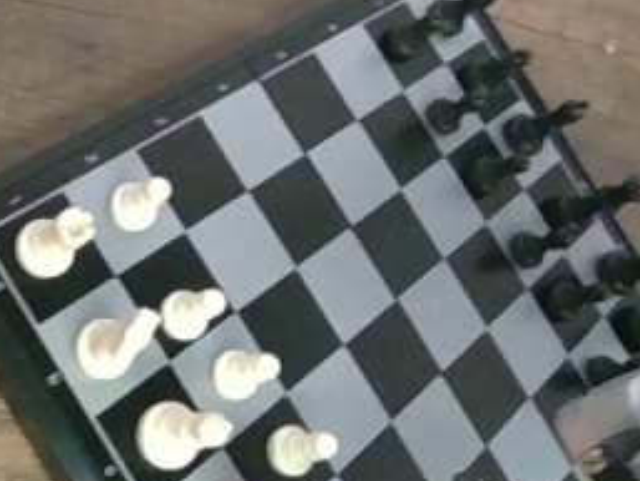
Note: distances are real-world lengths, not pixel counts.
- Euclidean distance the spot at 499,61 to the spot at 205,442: 0.227 meters.
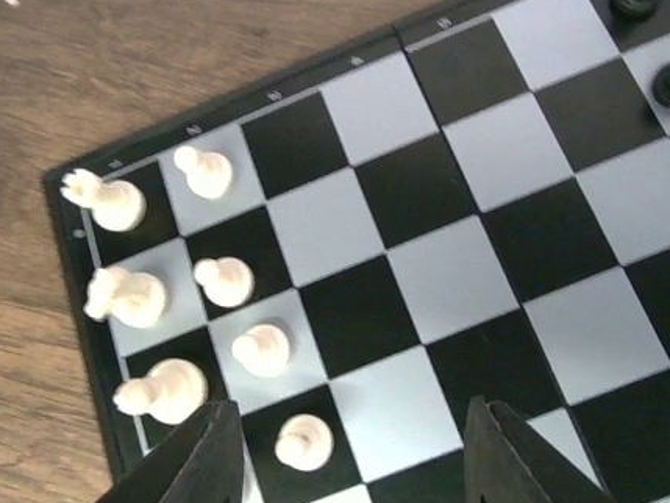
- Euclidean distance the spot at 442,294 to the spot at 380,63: 0.084 meters.
